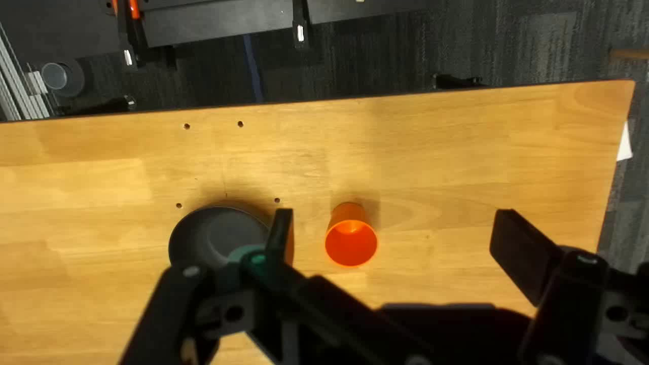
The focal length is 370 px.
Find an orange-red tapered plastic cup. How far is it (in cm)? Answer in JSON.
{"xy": [350, 244], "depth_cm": 60.4}
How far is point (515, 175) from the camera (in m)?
0.577
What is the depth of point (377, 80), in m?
1.402
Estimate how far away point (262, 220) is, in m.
0.579
